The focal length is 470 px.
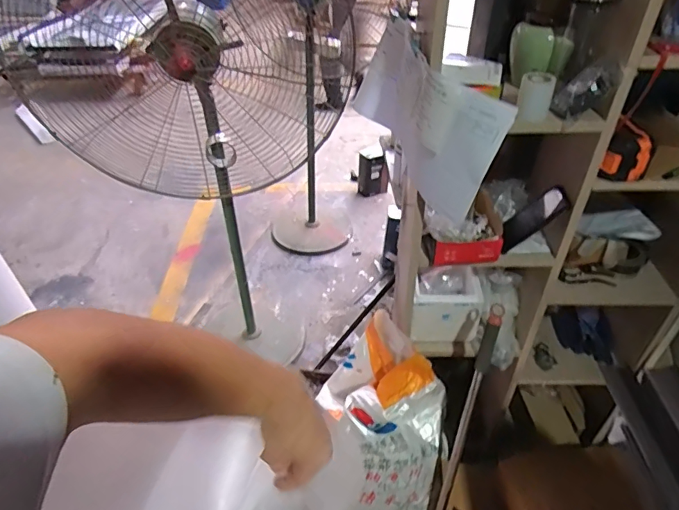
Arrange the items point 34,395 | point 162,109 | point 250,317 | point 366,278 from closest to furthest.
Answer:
point 34,395
point 162,109
point 250,317
point 366,278

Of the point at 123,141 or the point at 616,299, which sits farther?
the point at 123,141

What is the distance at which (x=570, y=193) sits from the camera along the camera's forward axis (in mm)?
904

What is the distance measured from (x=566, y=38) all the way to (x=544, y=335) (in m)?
0.832

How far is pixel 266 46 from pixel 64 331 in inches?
72.48

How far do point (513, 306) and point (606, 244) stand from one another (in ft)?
0.873

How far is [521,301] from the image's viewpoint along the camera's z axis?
46.29 inches

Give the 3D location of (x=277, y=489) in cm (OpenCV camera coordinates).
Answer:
(-7.3, 27.6, 55.9)

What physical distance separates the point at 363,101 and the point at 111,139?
669 millimetres

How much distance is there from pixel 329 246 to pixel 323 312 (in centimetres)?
49.5

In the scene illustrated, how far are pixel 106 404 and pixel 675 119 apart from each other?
40.78 inches

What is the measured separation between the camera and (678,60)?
717mm

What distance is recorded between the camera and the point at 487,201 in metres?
1.065

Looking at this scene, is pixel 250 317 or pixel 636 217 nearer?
pixel 636 217

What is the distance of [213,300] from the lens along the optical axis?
2175 mm

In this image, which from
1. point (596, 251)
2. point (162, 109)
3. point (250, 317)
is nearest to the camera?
point (596, 251)

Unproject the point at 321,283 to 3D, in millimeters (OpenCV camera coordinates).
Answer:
(-85, 138, 2271)

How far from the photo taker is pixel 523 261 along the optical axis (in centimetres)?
101.0

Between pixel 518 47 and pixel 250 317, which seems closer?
pixel 518 47

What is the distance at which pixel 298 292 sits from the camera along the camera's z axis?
219.9cm

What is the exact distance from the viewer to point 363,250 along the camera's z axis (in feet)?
7.975

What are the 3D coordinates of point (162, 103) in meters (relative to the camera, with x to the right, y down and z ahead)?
(-0.425, -0.364, 1.144)

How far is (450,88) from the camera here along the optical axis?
27.93 inches
